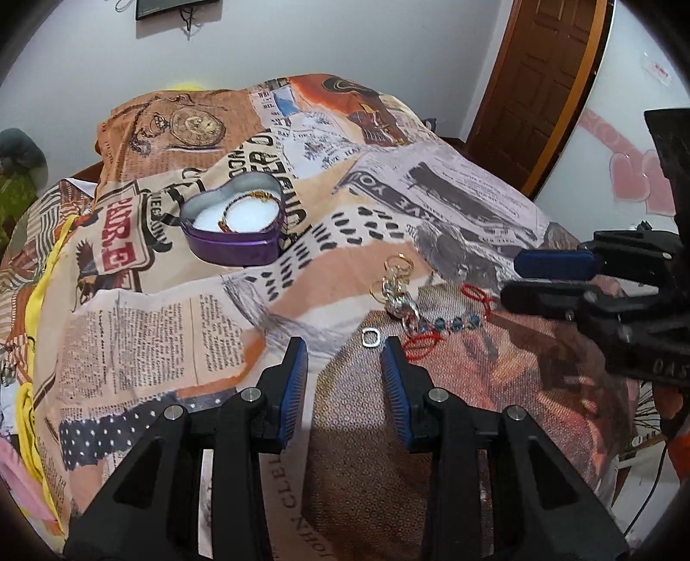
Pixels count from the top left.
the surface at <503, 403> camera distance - 3.9 in
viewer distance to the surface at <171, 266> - 8.0 in
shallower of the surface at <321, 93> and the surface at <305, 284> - the surface at <305, 284>
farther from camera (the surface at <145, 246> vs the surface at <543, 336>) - the surface at <145, 246>
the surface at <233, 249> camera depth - 7.8 in
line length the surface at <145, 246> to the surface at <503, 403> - 12.4 in
